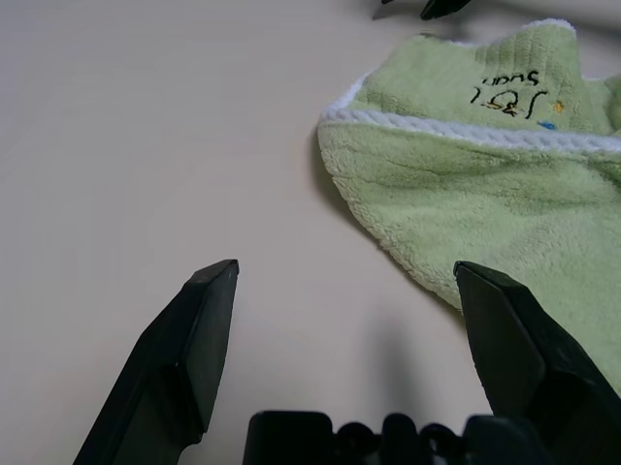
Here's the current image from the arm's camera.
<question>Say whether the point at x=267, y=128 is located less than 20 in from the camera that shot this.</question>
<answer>Yes</answer>
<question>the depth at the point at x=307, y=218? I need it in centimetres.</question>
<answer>Approx. 20.1 cm</answer>
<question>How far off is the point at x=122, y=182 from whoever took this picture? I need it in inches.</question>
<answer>Approx. 8.4 in</answer>
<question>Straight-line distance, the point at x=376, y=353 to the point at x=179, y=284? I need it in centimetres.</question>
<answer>Approx. 9.2 cm</answer>
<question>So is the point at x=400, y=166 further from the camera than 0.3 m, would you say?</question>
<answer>No</answer>
